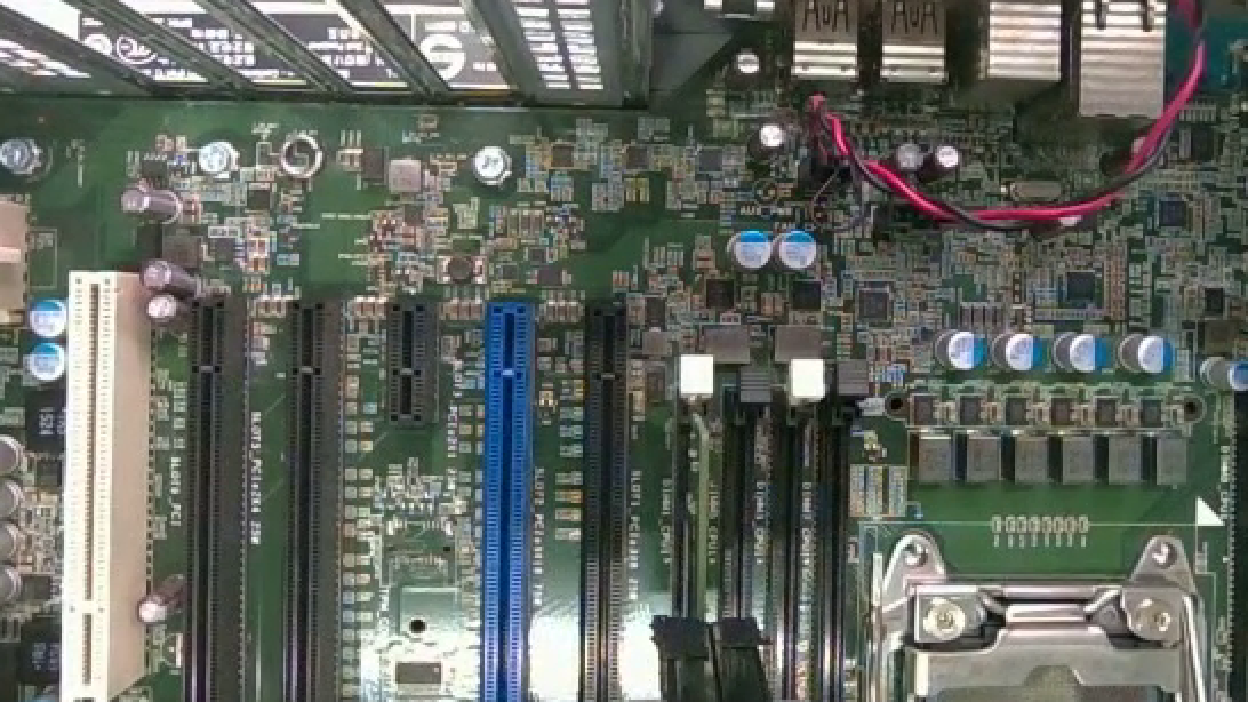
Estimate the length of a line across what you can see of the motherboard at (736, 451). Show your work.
Physical size ~ 27.0 cm
Opposite edges: (14, 474), (1234, 436)
Size in the image = sqrt((1234 - 14)**2 + (474 - 436)**2) = 1221 px
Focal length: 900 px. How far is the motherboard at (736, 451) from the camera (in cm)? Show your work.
Distance = focal length * physical size / size in the image = 900 * 27.0 / 1221 = 19.9 cm
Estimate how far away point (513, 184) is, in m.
0.198
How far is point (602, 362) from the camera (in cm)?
19.5
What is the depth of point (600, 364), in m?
0.195
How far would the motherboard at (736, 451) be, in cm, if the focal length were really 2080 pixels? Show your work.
Distance = focal length * physical size / size in the image = 2080 * 27.0 / 1221 = 46.0 cm
